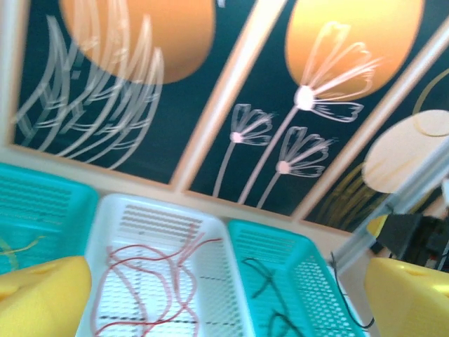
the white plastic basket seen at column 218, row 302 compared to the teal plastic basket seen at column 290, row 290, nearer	the white plastic basket
